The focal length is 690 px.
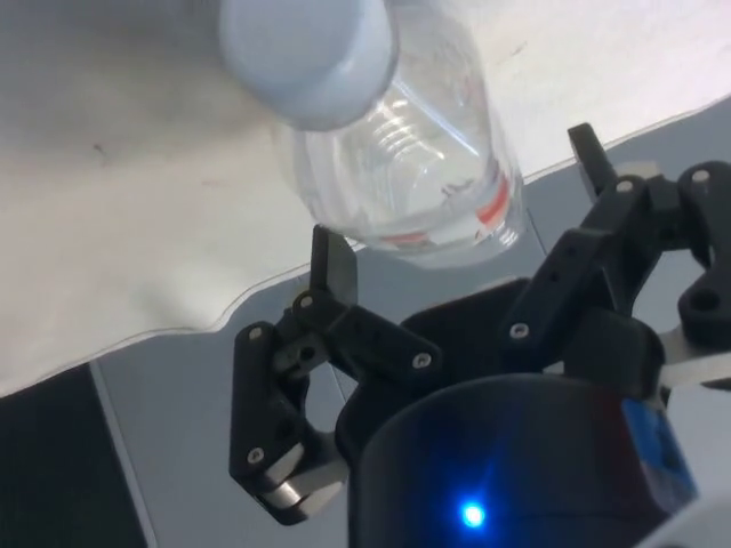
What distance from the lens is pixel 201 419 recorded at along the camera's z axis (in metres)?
1.188

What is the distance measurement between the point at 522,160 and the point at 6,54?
1.205ft

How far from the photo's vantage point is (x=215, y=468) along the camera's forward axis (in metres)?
1.172

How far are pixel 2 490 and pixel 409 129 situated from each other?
0.983m

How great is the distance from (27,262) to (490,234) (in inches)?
7.87

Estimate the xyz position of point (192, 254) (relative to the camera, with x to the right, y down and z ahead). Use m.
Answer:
(-0.098, -0.018, 0.390)

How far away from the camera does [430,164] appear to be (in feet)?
0.587

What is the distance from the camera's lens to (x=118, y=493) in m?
1.161

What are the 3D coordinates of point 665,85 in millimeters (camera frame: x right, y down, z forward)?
(179, -122, 422)

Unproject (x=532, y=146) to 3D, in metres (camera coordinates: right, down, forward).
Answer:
(0.106, -0.090, 0.449)

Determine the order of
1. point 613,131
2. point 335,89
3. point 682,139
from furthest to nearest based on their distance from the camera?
point 682,139, point 613,131, point 335,89

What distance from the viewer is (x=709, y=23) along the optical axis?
0.339 metres

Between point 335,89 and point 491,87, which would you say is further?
point 491,87

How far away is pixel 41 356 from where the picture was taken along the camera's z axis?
1.664 ft

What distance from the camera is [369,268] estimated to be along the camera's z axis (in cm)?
115.9

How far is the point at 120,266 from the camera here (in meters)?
0.362

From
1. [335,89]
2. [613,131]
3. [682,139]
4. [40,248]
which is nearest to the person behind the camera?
[335,89]

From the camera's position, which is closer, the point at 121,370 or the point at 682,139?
the point at 682,139

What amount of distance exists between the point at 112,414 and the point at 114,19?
1154 mm

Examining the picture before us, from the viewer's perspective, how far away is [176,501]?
1.176 metres

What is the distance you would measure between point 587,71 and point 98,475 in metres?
1.047

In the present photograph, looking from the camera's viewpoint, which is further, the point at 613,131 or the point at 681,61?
the point at 613,131

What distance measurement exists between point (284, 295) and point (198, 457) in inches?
12.21
